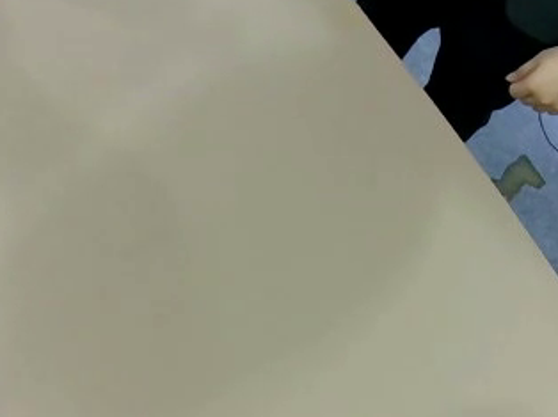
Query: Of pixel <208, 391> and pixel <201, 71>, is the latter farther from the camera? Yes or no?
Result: yes
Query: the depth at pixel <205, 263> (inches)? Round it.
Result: 24
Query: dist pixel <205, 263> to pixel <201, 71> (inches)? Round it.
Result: 8
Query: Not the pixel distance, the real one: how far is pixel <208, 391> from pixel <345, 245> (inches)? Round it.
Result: 8
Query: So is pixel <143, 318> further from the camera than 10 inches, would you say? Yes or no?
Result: yes
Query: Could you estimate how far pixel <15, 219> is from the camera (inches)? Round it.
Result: 23
